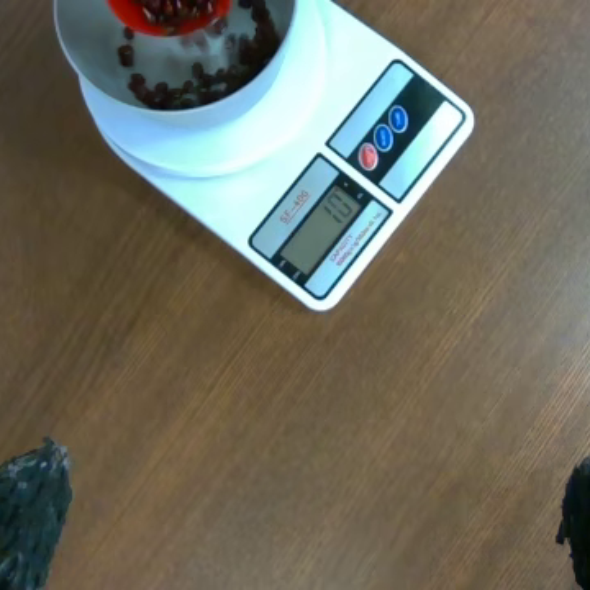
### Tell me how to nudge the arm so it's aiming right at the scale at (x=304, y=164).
left by 0.5 inches / up by 0.2 inches

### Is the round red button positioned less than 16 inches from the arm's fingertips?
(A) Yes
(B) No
A

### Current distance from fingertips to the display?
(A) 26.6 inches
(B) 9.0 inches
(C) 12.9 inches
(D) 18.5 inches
B

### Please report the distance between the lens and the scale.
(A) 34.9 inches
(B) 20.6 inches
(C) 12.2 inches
C

